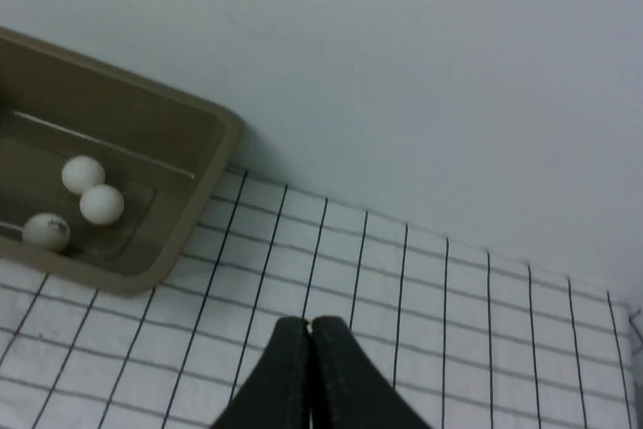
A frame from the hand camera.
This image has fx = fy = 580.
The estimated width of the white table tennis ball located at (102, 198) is 3.9 cm.
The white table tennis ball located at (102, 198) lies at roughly 54.4 cm from the camera.
